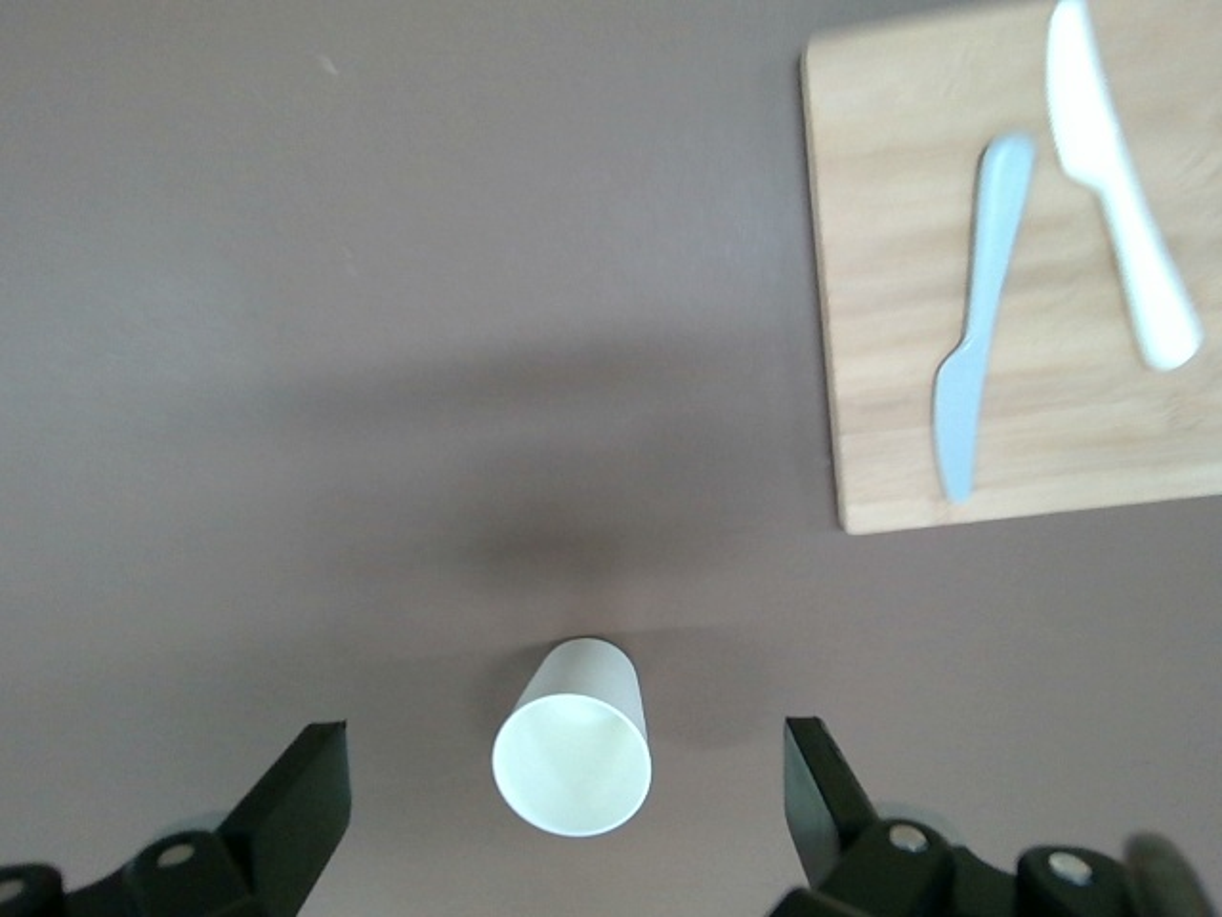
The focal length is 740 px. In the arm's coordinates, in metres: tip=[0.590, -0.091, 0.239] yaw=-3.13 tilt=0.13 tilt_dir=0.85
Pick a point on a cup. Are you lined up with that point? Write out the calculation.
Cup: pixel (587, 793)
Going straight down, the gripper lands at: (630, 477)
Offset right in the image ~ -0.020 m
Offset up in the image ~ -0.152 m
Image right, in the arm's axes = (cos(yaw), sin(yaw)) = (cos(-3.13), sin(-3.13)) = (-1.000, -0.012)
Image up, in the arm's axes = (-sin(yaw), cos(yaw)) = (0.012, -1.000)
Move = offset right * image right + offset up * image up = -0.020 * (-1.000, -0.012) + (-0.152) * (0.012, -1.000) = (0.018, 0.152) m
Goal = tip + move = (0.590, -0.091) + (0.018, 0.152) = (0.608, 0.061) m
Distance to move = sqrt(0.018**2 + 0.152**2) = 0.153 m
Lined up (within 0.02 m)? 0.153 >= 0.02, so no
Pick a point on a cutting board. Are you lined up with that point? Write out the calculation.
Cutting board: pixel (1083, 428)
Going straight down, the gripper lands at: (630, 477)
Offset right in the image ~ 0.229 m
Offset up in the image ~ 0.028 m
Image right, in the arm's axes = (cos(yaw), sin(yaw)) = (cos(-3.13), sin(-3.13)) = (-1.000, -0.012)
Image up, in the arm's axes = (-sin(yaw), cos(yaw)) = (0.012, -1.000)
Move = offset right * image right + offset up * image up = 0.229 * (-1.000, -0.012) + 0.028 * (0.012, -1.000) = (-0.229, -0.031) m
Goal = tip + move = (0.590, -0.091) + (-0.229, -0.031) = (0.361, -0.122) m
Distance to move = sqrt((-0.229)**2 + (-0.031)**2) = 0.231 m
Lined up (within 0.02 m)? 0.231 >= 0.02, so no
